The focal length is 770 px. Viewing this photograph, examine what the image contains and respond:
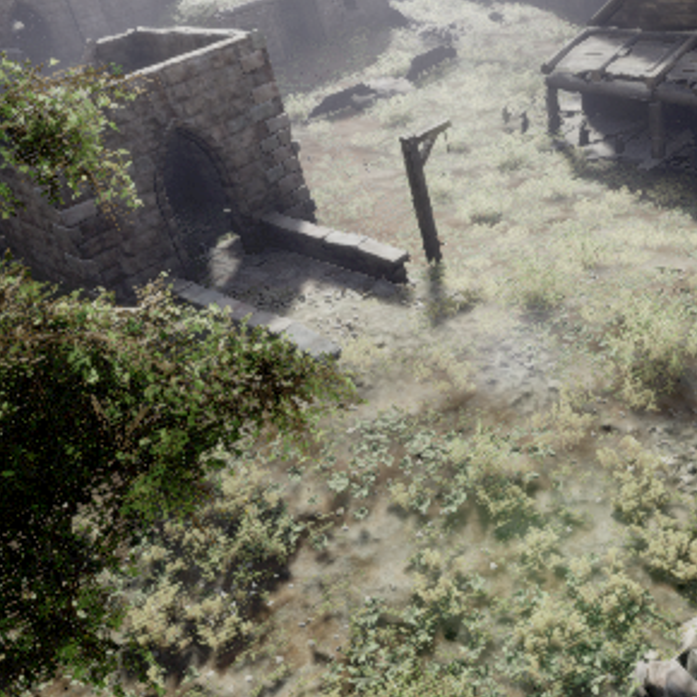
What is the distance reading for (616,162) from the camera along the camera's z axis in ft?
76.1

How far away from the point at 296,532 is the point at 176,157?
15.5 m

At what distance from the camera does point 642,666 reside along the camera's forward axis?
9.71m

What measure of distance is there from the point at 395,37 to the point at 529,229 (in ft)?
59.3

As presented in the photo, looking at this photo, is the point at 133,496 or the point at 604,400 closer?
the point at 133,496

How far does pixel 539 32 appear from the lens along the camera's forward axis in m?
34.0

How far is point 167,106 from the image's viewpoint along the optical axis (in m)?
17.9

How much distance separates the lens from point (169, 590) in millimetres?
12292

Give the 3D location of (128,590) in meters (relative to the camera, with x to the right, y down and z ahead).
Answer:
(-2.96, 3.25, 12.49)

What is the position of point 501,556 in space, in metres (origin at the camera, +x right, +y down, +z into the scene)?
(2.29, 2.94, 11.70)

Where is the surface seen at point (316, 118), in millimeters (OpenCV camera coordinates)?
(-1215, -8871, 29117)

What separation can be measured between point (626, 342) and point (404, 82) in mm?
19965

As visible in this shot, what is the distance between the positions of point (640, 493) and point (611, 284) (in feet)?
17.7

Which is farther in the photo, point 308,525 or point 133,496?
point 308,525

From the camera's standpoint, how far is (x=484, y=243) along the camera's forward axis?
779 inches

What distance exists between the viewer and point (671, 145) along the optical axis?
73.0 feet

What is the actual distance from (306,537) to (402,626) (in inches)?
85.7

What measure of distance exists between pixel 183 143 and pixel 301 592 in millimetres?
16149

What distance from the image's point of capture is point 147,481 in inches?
224

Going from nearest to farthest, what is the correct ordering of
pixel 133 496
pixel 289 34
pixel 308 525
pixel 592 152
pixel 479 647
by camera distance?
pixel 133 496
pixel 479 647
pixel 308 525
pixel 592 152
pixel 289 34

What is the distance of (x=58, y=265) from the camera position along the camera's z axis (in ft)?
63.9

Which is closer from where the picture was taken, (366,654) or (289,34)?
(366,654)

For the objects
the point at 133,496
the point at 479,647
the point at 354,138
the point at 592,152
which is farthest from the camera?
the point at 354,138
